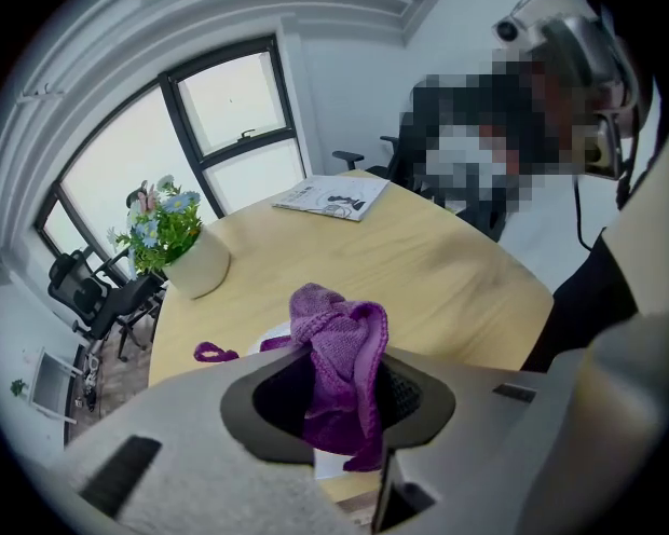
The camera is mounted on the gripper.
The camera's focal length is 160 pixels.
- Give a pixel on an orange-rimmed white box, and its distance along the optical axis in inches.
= no orange-rimmed white box in this image
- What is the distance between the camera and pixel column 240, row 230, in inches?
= 13.9
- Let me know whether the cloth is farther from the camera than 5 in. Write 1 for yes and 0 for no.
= 0
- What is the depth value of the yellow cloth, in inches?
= can't see any yellow cloth
